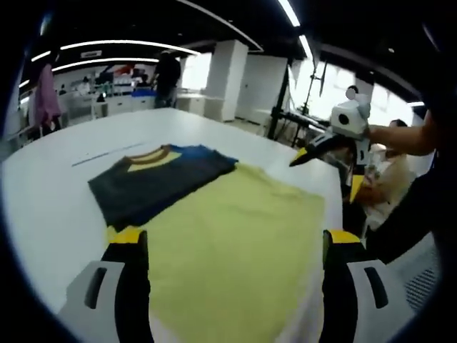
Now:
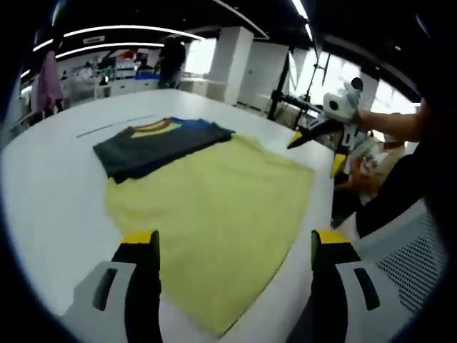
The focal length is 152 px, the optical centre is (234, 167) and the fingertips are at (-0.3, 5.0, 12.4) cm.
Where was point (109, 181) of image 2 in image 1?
[109, 230]
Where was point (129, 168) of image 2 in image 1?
[129, 215]
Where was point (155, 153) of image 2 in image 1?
[154, 192]
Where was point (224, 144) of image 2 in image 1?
[228, 176]
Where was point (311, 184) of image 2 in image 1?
[322, 214]
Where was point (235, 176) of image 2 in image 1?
[243, 217]
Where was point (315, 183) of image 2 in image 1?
[326, 212]
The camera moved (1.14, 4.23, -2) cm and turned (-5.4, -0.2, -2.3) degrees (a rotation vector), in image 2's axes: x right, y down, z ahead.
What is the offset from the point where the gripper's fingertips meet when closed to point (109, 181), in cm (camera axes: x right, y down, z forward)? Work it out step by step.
In image 1: (109, 230)
Lens distortion: too large to triangulate
Estimated depth ≈ 16.5 cm
Right of the camera ≈ -18.4 cm
Down from the camera ≈ 2.1 cm
From the fingertips = (right, down, depth) - fingertips = (-18.4, 2.1, 16.5) - (-0.3, 5.0, 12.4) = (-18.1, -2.9, 4.1) cm
Between the fingers? no
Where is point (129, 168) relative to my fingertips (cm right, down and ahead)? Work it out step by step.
In image 1: (129, 215)
Lens distortion: too large to triangulate
Estimated depth ≈ 19.3 cm
Right of the camera ≈ -16.2 cm
Down from the camera ≈ 0.3 cm
From the fingertips = (right, down, depth) - fingertips = (-16.2, 0.3, 19.3) - (-0.3, 5.0, 12.4) = (-15.9, -4.7, 6.9) cm
Between the fingers? no
